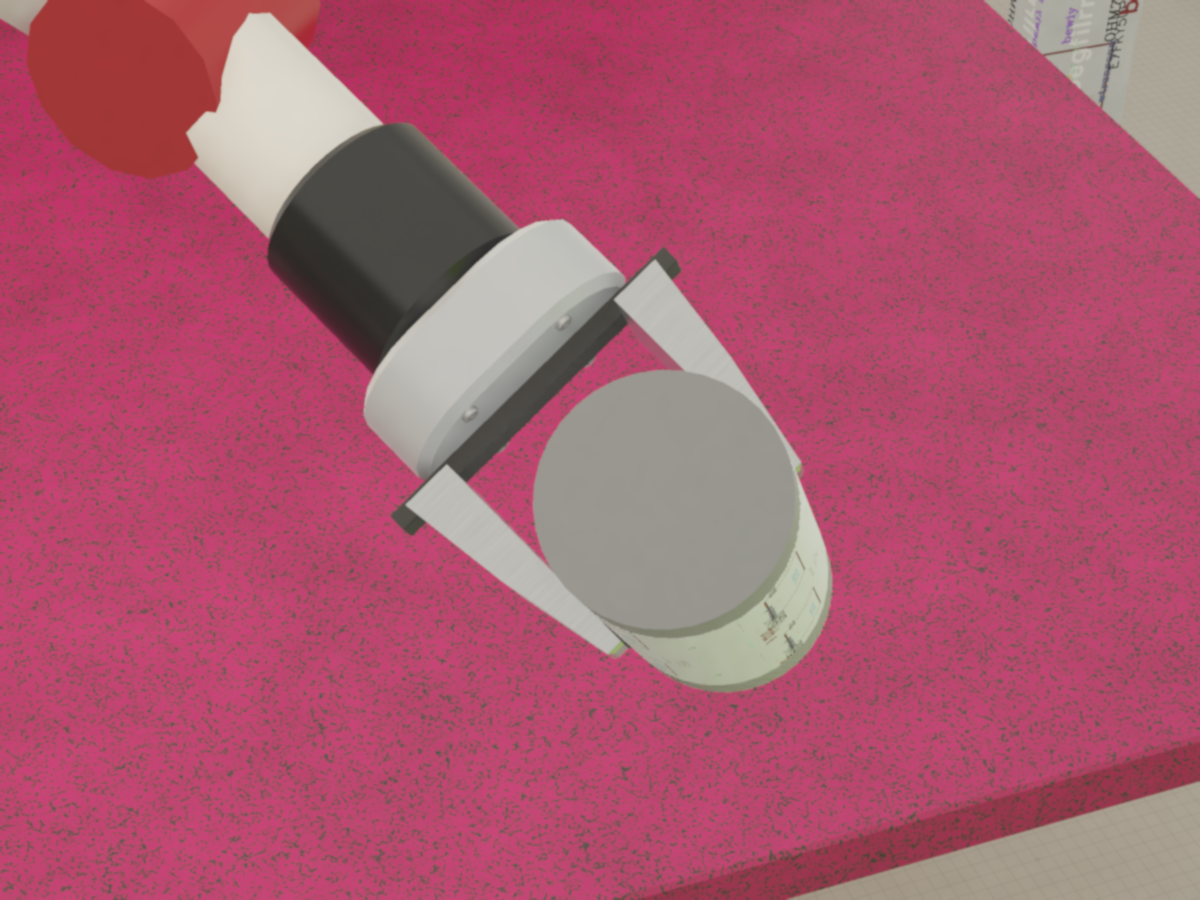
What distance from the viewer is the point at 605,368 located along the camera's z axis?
4.035ft

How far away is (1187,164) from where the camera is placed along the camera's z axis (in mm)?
3152

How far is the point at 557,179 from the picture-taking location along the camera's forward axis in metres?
1.373

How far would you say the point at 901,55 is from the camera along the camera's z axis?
1.503 m

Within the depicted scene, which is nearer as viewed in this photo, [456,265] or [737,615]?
[737,615]

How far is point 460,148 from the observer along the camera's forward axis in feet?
4.583

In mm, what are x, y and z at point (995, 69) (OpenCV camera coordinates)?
(245, -235, 1492)

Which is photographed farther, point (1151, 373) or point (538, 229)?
point (1151, 373)

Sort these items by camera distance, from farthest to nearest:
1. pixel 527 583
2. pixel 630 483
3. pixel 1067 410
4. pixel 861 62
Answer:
pixel 861 62 → pixel 1067 410 → pixel 527 583 → pixel 630 483

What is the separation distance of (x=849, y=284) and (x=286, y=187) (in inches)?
27.03

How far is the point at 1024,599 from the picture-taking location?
3.604 ft

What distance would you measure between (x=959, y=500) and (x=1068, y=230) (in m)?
0.259

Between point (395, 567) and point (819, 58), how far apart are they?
544mm

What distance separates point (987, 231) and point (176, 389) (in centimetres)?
45.9

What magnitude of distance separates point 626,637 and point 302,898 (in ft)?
1.359

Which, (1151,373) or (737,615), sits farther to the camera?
(1151,373)

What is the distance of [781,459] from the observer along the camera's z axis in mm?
538

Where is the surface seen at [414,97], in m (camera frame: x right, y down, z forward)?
(-0.111, -0.211, 1.442)

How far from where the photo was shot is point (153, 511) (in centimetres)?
112.8

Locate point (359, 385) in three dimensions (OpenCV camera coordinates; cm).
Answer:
(-12.1, -3.2, 121.2)

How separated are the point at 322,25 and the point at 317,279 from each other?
900mm

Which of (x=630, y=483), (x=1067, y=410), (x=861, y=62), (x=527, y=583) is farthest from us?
(x=861, y=62)

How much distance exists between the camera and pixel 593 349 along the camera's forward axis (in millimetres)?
645
